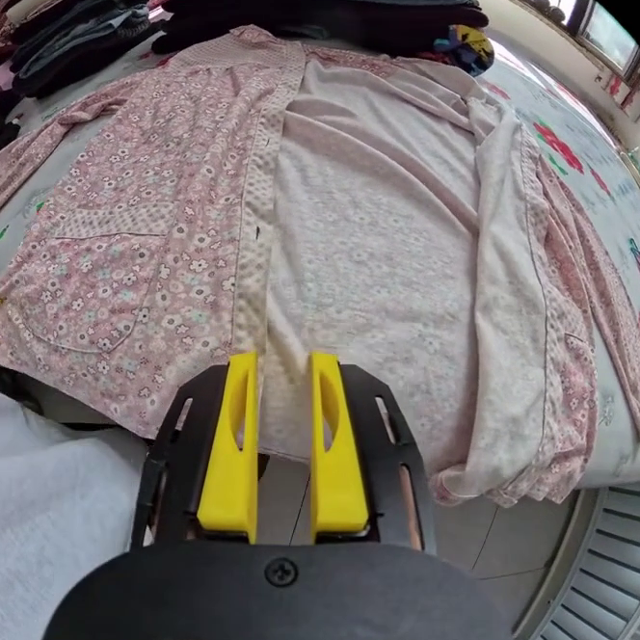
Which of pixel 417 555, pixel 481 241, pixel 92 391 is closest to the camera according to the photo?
pixel 417 555

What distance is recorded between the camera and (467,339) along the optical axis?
0.573 feet

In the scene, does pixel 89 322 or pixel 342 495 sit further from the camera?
pixel 89 322

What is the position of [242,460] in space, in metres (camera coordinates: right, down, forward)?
(-0.021, 0.038, 0.066)

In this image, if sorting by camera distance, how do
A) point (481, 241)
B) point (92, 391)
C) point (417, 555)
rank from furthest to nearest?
point (481, 241) → point (92, 391) → point (417, 555)

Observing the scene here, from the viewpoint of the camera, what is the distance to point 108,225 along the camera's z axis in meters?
0.184

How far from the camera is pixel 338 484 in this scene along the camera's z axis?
62 mm

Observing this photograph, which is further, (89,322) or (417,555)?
(89,322)

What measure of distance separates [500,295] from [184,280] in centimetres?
23.0

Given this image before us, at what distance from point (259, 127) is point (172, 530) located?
0.295 m

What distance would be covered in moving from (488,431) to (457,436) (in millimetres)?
21

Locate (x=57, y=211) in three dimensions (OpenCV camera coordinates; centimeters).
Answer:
(-27.0, -13.3, 19.1)

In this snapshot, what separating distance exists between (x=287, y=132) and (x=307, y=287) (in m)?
0.166

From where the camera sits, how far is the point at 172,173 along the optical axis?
0.208 metres

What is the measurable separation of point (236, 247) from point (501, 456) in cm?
22.5

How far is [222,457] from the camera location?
2.57 inches

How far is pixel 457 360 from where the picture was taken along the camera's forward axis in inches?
6.65

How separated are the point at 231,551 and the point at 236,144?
277 millimetres

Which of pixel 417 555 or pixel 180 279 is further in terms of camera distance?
pixel 180 279

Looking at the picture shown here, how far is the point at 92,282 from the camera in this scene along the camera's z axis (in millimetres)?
161

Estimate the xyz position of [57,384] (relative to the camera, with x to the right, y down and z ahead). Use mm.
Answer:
(-209, 44, 146)

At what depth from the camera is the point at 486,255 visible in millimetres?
199

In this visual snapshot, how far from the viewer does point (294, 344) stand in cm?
16.0
